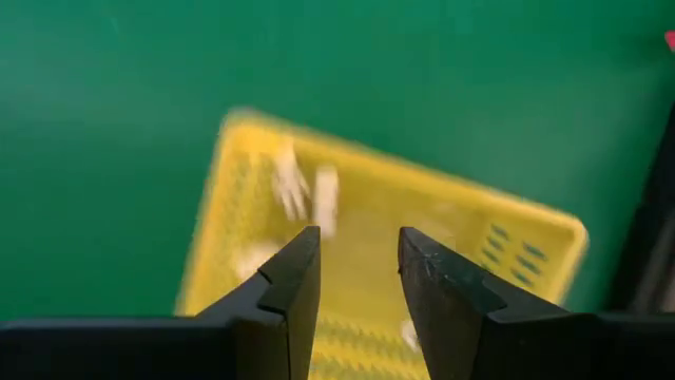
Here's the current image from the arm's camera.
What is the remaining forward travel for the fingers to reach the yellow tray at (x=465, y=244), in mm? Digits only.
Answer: 76
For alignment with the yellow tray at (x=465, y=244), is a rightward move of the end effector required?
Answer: yes
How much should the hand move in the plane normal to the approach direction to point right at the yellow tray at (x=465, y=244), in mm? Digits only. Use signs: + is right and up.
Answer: 64, -43
